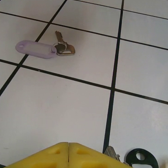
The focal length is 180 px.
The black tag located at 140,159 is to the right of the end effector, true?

Yes.

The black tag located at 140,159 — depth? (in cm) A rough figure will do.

13

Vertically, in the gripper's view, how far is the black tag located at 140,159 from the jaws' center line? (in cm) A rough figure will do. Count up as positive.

-4

